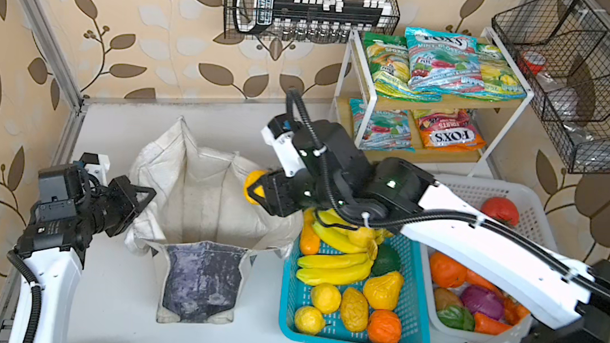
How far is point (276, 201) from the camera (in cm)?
60.9
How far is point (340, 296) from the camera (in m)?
0.836
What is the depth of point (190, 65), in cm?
116.6
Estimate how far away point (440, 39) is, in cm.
80.8
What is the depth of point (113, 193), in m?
0.706
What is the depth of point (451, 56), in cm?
77.6
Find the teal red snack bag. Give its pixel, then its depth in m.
(440, 63), 0.757 m
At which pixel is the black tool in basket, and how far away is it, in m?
(256, 6), 0.851 m
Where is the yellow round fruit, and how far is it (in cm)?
(309, 320), 79.0 cm
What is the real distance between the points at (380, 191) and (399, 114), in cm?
52.0
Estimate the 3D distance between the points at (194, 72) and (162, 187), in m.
0.447
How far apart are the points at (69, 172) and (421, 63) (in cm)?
63.3
